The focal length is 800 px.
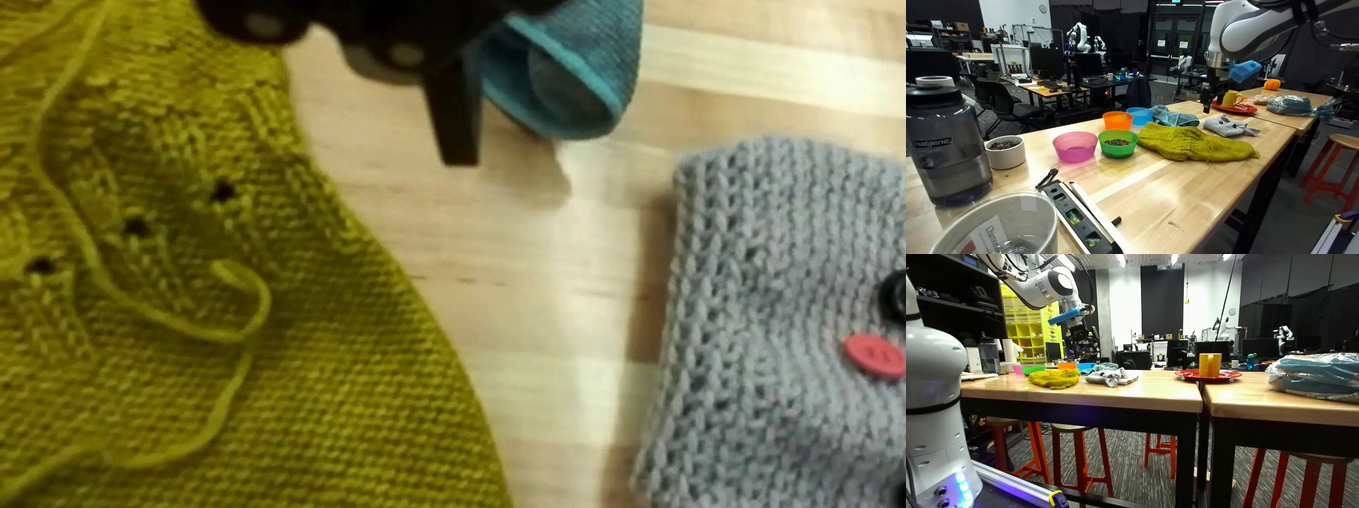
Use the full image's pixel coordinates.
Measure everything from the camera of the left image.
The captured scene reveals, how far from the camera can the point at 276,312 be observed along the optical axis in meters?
0.211

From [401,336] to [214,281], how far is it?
0.049 meters

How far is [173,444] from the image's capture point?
195mm

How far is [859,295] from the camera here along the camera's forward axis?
0.745 feet

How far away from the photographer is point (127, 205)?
0.681ft

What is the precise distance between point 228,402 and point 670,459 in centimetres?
11.5

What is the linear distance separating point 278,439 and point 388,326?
1.51 inches

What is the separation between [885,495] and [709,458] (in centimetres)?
5.1

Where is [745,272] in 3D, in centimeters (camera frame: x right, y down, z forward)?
(8.4, 0.6, 22.3)

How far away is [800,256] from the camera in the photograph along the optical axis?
0.740 ft

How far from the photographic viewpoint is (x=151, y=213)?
208mm

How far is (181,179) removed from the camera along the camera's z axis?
8.18 inches

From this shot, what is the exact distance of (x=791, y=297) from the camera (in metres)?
0.224

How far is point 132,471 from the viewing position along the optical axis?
0.191 meters

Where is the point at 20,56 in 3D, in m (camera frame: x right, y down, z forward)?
(-0.110, -0.051, 0.214)

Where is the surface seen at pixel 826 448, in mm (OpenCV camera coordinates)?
(101, 53, 210)

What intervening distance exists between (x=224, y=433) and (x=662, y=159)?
6.04 inches

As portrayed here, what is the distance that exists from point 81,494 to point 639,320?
0.152 m
